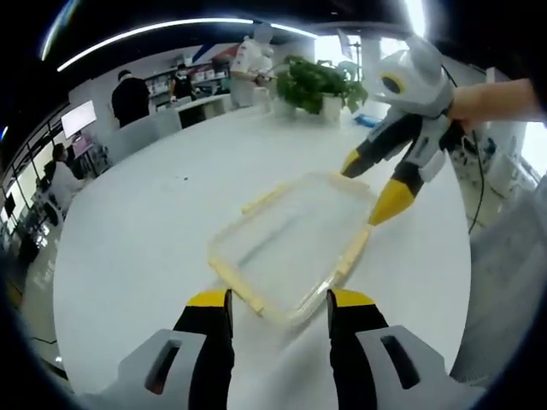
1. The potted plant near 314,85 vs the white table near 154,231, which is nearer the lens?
The white table
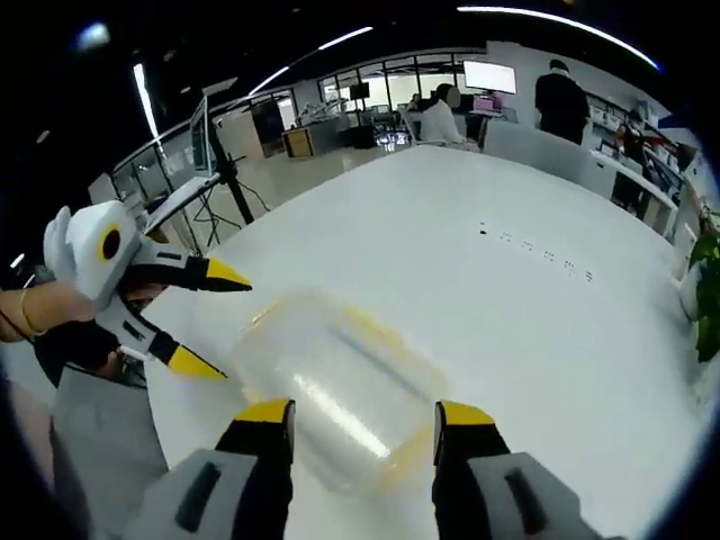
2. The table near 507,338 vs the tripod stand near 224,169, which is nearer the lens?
The table
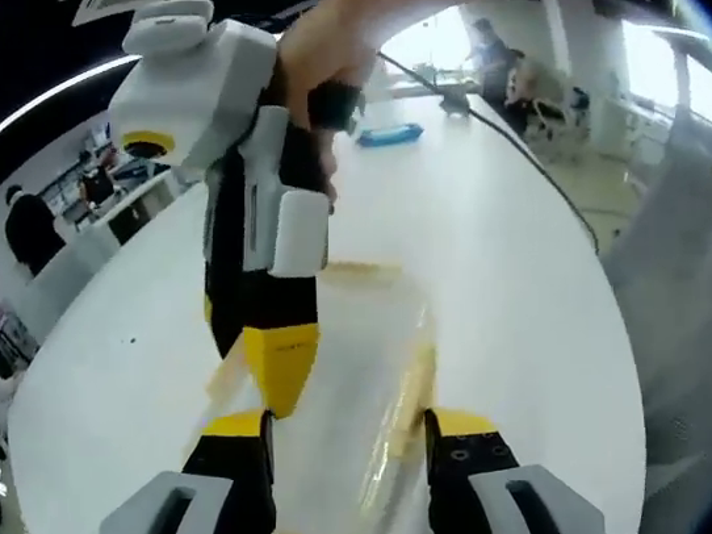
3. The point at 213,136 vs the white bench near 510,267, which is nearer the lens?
The point at 213,136
